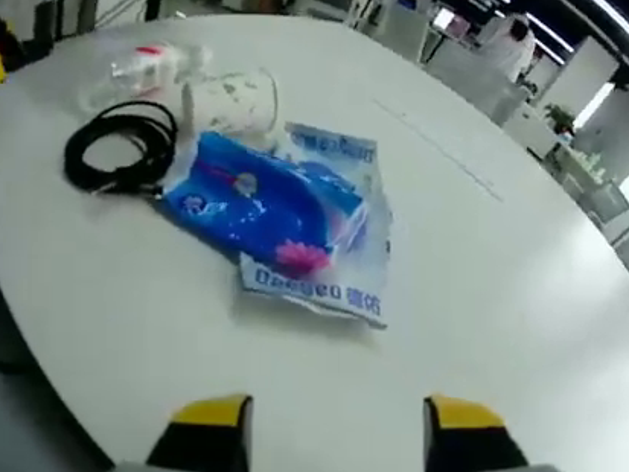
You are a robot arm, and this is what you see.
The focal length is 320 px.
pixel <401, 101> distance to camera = 0.59 m
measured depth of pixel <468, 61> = 1.14 m
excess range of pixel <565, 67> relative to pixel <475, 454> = 3.21 m
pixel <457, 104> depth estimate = 0.82 m
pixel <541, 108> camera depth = 3.86 m
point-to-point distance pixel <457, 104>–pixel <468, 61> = 0.55 m
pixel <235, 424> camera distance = 0.08 m
